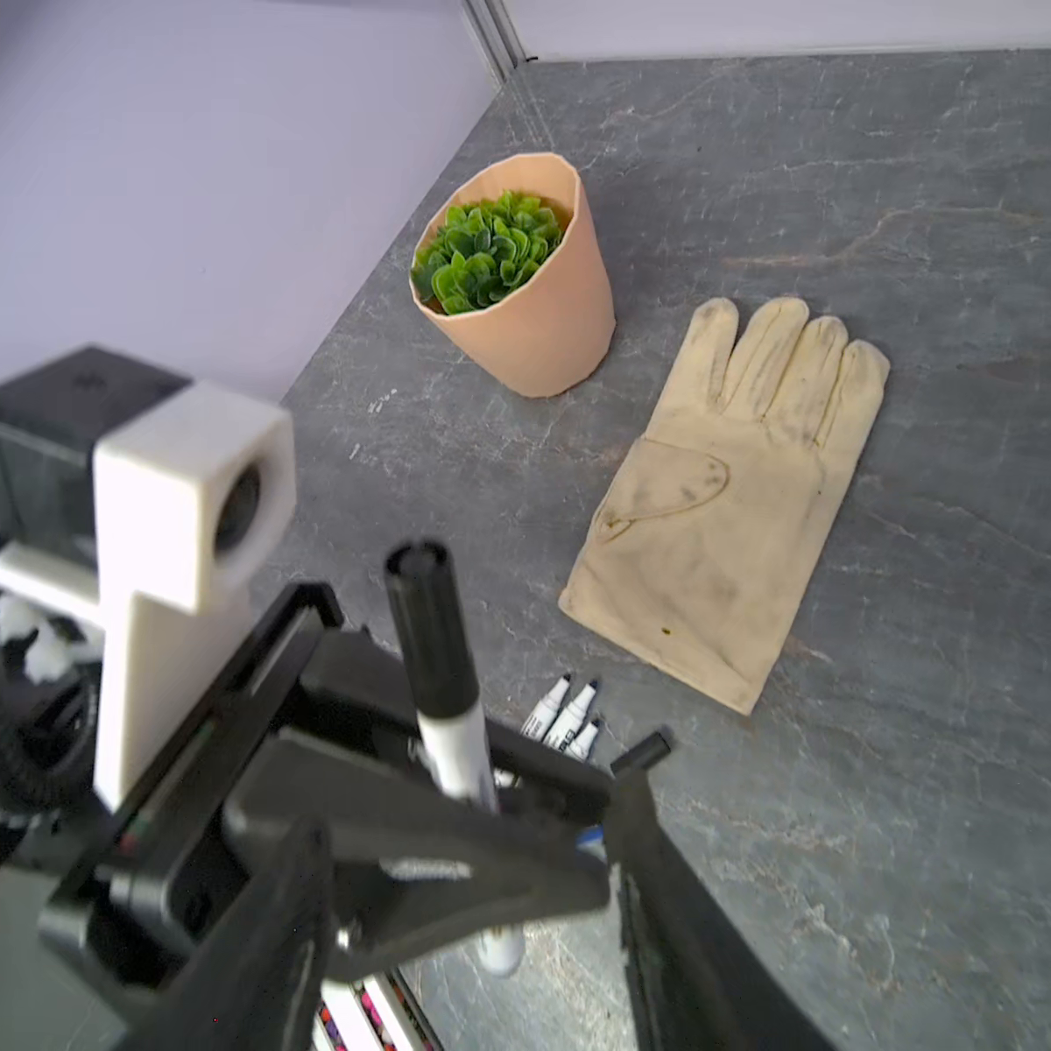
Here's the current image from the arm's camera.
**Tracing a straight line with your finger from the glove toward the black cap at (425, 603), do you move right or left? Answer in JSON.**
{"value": "left"}

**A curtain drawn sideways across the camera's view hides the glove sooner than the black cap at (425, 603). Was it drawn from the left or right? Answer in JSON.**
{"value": "right"}

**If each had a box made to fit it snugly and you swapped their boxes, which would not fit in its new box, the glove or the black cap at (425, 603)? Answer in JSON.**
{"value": "the glove"}

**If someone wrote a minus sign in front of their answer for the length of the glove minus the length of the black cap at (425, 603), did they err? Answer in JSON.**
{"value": "yes"}

